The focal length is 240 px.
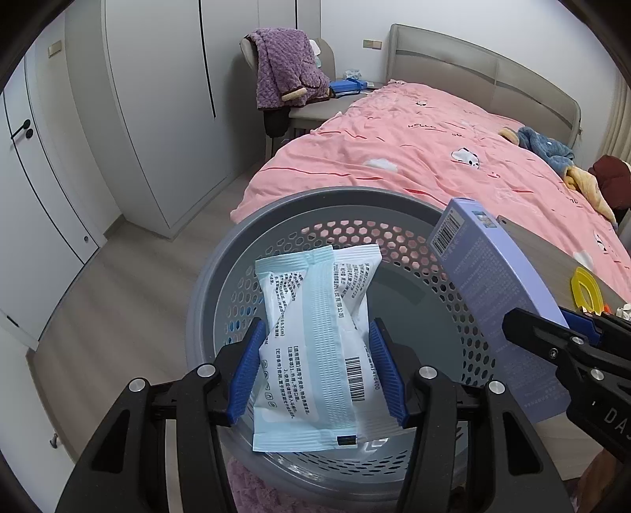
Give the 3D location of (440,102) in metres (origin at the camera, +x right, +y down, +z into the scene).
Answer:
(0.748, -1.014, 1.067)

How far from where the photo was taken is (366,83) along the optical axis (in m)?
1.348

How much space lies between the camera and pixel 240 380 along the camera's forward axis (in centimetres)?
7.4

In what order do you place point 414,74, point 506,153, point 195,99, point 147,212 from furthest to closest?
1. point 414,74
2. point 147,212
3. point 195,99
4. point 506,153

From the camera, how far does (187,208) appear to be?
113.7cm

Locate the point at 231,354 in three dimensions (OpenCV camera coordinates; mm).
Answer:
(-32, 32, 84)

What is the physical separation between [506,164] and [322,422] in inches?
32.13

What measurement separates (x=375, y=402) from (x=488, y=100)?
89.71 inches

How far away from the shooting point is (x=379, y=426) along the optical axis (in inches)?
3.36

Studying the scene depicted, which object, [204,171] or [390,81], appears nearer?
[204,171]

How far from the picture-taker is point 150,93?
613 mm

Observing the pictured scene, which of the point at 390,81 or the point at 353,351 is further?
the point at 390,81

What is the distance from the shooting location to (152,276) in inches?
38.17

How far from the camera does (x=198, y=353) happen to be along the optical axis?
0.121 meters

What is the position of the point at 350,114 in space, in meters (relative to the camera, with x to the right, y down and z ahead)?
(0.133, -0.605, 0.804)

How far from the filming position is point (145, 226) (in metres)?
1.139

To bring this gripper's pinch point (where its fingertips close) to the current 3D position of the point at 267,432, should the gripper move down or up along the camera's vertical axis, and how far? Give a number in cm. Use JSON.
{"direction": "down", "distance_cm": 3.6}

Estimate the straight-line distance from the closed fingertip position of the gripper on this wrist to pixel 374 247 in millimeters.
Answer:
58

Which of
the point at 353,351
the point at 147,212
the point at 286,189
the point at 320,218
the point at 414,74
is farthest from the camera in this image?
the point at 414,74

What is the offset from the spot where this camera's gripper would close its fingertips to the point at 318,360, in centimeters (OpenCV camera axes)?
(0.1, 0.2, -3.8)

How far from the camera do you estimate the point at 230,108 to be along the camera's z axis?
1.089 metres

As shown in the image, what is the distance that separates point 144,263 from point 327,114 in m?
1.163

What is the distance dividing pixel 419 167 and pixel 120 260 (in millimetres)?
1445

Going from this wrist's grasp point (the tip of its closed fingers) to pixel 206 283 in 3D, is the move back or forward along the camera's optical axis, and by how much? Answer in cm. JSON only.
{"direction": "forward", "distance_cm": 2.0}

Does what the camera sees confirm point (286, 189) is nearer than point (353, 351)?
No

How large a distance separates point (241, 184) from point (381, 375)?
1.498 meters

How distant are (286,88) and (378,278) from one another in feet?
3.456
